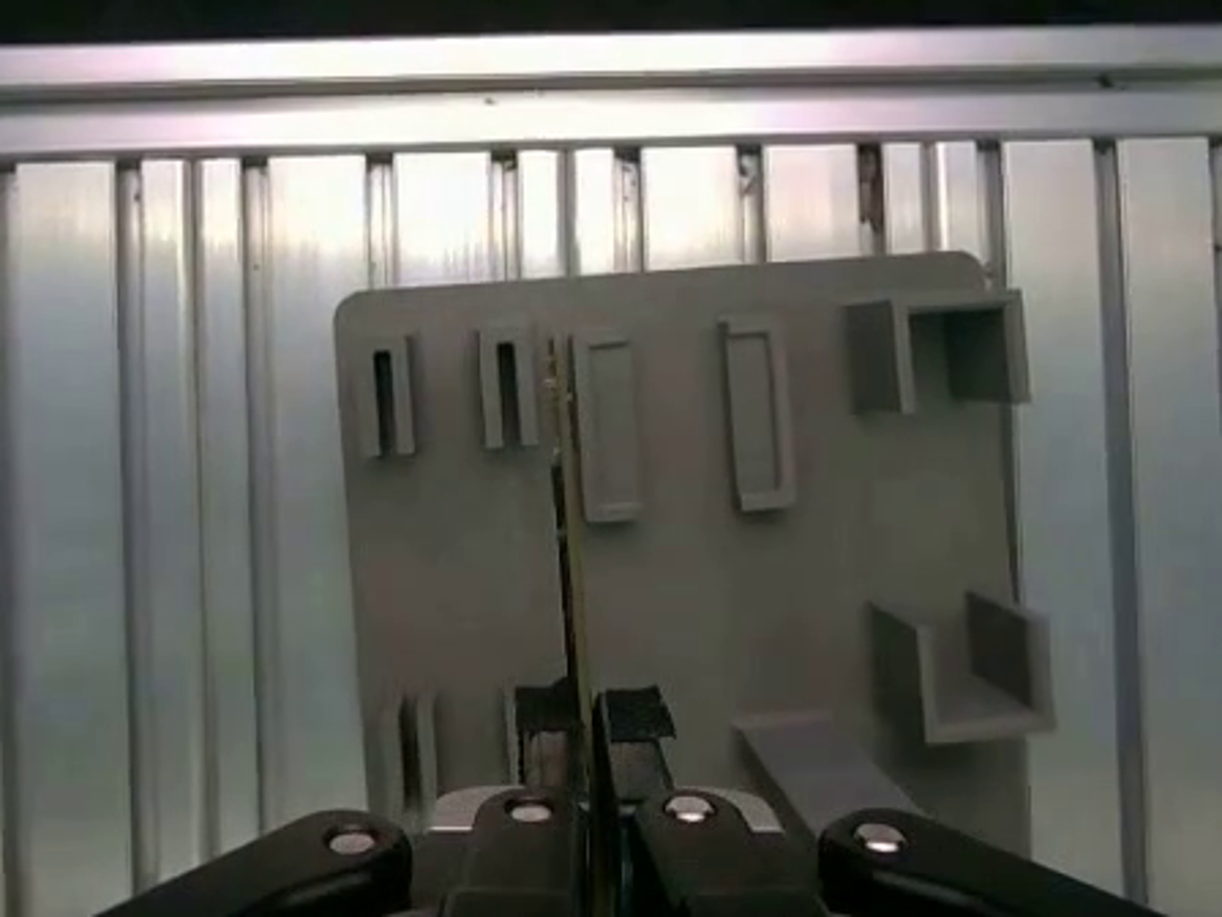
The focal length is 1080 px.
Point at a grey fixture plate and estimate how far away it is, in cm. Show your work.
Position in the image: (800, 503)
Edges: (355, 590), (1008, 547)
Apparent size = √((1008 - 355)² + (590 - 547)²) = 654 px
Real size ≈ 20.8 cm
Distance from the camera = focal length × real size / apparent size = 1080 × 20.8 / 654 = 34.3 cm
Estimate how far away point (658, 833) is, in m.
0.109
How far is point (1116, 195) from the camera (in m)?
0.358
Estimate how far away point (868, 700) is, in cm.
34.0
